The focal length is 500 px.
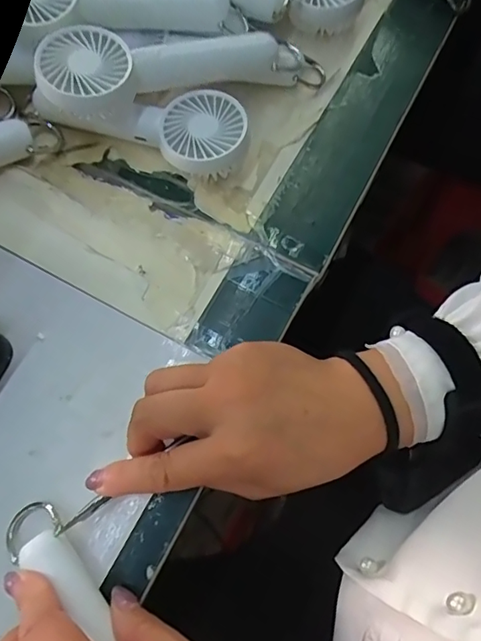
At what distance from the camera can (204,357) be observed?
0.992ft

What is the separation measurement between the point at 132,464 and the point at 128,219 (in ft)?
0.525

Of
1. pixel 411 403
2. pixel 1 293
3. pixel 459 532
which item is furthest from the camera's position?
pixel 1 293

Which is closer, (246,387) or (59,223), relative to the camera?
(246,387)

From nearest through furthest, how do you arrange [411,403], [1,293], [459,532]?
[459,532] → [411,403] → [1,293]

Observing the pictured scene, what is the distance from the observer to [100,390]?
29.6 cm

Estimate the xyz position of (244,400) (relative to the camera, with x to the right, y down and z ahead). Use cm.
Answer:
(0.2, 3.7, 23.4)

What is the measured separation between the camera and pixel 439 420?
265 mm

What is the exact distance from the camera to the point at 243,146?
1.045ft

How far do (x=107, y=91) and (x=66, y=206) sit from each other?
7.8cm

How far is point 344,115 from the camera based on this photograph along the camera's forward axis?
0.356m

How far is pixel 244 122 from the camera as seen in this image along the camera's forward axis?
31.6cm

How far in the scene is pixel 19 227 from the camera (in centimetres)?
32.8

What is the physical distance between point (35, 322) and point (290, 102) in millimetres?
229

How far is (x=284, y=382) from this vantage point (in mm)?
246

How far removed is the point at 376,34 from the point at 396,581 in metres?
0.368

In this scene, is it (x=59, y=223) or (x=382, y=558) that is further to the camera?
(x=59, y=223)

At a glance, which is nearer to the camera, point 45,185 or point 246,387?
point 246,387

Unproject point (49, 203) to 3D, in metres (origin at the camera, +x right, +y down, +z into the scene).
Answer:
(-0.125, -0.077, 0.330)

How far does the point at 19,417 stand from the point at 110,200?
14.7 centimetres

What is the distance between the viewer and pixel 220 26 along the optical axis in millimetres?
332

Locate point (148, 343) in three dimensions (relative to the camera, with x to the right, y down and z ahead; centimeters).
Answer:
(-5.6, 1.4, 30.5)

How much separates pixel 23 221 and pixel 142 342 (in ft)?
0.380
